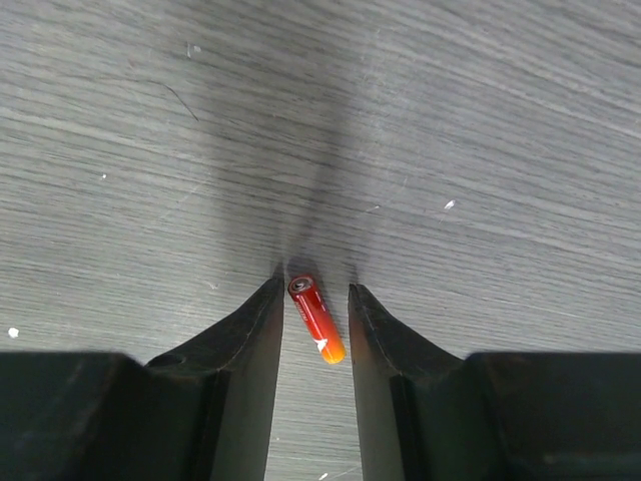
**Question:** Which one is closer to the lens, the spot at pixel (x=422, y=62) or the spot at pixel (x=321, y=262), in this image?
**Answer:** spot at pixel (x=422, y=62)

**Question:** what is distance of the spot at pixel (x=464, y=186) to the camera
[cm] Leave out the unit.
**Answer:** 13.3

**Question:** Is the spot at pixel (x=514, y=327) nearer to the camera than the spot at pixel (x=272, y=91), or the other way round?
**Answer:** spot at pixel (x=272, y=91)

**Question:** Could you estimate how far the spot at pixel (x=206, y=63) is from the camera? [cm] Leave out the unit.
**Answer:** 10.4

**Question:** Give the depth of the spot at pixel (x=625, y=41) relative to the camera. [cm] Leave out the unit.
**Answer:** 11.0

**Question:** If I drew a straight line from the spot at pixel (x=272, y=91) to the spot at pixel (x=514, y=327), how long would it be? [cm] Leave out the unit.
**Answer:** 14.6

